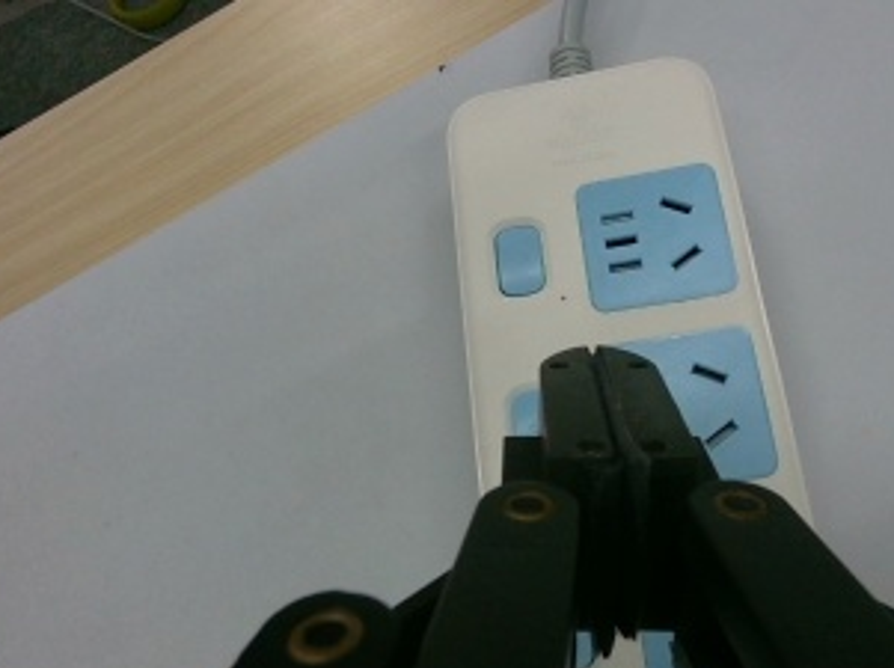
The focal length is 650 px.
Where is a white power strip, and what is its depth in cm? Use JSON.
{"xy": [604, 238], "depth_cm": 15.6}
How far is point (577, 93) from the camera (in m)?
0.168
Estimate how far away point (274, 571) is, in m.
0.178
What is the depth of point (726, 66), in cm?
19.8
